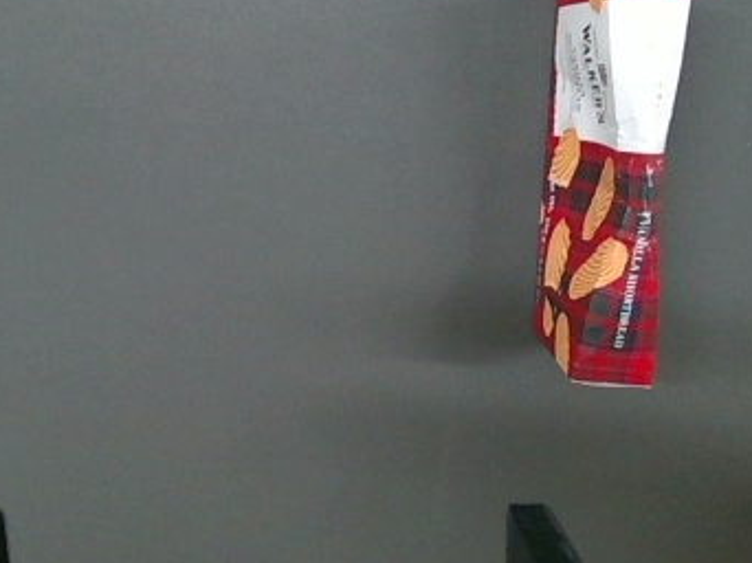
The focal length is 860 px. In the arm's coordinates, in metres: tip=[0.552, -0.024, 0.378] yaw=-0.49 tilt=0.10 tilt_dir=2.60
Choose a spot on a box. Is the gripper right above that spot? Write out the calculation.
Box: pixel (610, 199)
Spot straight below the gripper: (348, 230)
Gap right in the image: about 0.136 m
Gap up in the image: about 0.030 m
Image right, in the arm's axes = (cos(yaw), sin(yaw)) = (cos(-0.49), sin(-0.49)) = (0.882, -0.471)
Image up, in the arm's axes = (-sin(yaw), cos(yaw)) = (0.471, 0.882)
Move = gap right * image right + gap up * image up = 0.136 * (0.882, -0.471) + 0.030 * (0.471, 0.882) = (0.134, -0.038) m
Goal = tip + move = (0.552, -0.024) + (0.134, -0.038) = (0.686, -0.062) m
Length of the move = sqrt(0.134^2 + (-0.038)^2) = 0.139 m
Lined up (within 0.02 m)? 0.139 >= 0.02, so no
